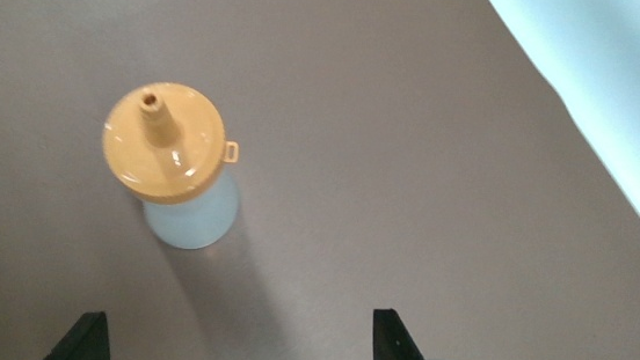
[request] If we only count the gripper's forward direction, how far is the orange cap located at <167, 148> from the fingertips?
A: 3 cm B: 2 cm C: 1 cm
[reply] A
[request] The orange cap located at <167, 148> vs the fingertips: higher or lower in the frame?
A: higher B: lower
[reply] A
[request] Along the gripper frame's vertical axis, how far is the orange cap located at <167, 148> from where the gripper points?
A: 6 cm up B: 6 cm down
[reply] A
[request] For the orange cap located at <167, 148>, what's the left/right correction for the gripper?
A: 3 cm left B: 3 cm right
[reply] A
